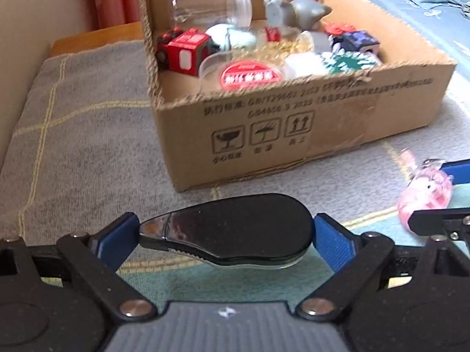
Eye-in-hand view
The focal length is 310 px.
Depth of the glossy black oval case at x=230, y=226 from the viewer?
The depth is 13.6 cm.
